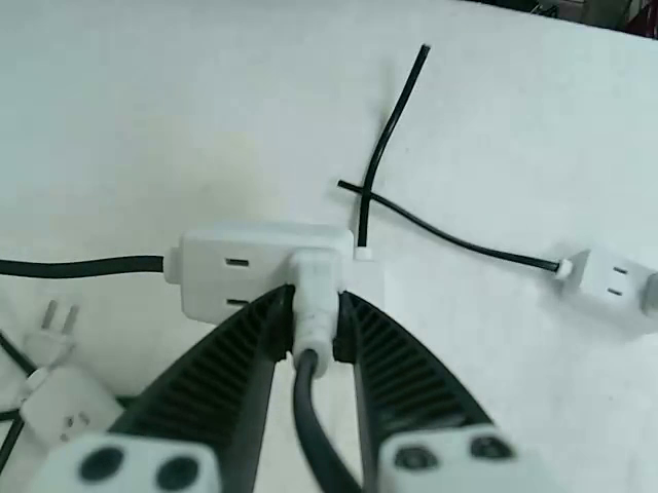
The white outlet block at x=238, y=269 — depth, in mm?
Close to 159 mm.
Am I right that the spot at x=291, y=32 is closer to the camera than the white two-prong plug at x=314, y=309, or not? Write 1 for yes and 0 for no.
0
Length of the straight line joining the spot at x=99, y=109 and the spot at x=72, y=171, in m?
~0.045 m
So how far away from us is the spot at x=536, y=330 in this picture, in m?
The camera is 0.247 m from the spot at x=536, y=330.
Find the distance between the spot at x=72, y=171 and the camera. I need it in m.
It's about 0.293 m away.
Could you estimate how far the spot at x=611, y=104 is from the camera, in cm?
28.6 cm or so.
